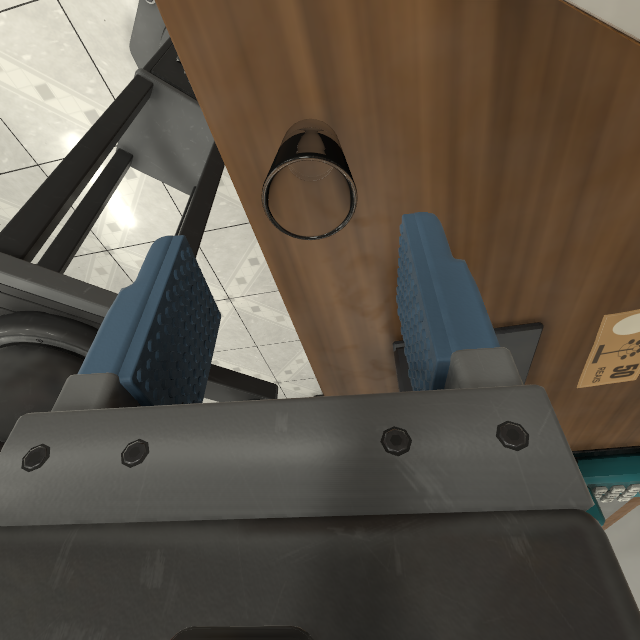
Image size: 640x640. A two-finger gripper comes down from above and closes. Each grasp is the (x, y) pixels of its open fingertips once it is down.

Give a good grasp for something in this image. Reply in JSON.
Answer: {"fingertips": [[247, 168], [373, 173]]}

